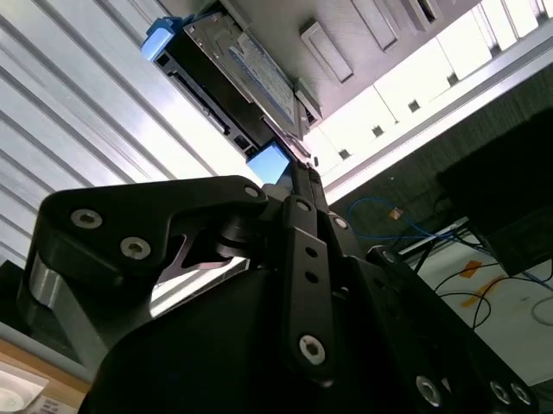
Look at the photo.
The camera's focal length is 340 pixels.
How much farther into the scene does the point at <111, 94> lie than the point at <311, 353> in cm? 25.8 cm
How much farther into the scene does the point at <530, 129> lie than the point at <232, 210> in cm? 101.2 cm
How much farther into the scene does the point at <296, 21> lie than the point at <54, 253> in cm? 21.0 cm
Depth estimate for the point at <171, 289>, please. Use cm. 46.5 cm
